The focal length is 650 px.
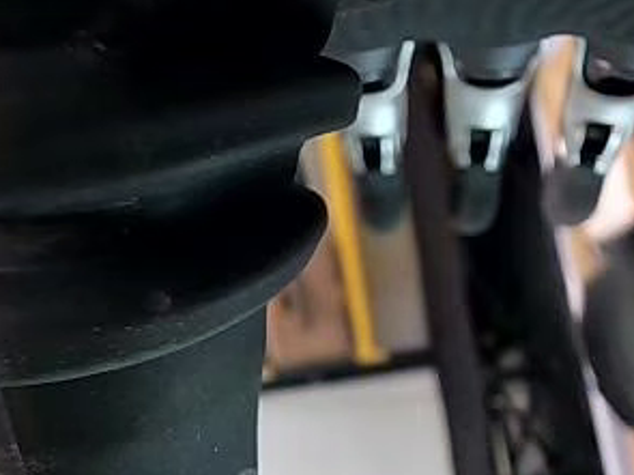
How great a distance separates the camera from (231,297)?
0.061m

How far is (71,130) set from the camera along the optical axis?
0.158ft

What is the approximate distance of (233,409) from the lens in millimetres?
78

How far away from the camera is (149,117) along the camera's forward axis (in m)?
0.050

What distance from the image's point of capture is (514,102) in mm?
147

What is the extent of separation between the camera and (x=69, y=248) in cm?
5.7

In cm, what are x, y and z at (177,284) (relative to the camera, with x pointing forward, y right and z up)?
(5.8, -1.2, -0.4)

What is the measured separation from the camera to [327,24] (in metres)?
0.065

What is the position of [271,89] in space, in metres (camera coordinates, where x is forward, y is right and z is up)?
(0.057, -0.004, 0.012)

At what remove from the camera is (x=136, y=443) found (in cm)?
7.0

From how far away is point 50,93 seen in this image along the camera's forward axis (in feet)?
0.157
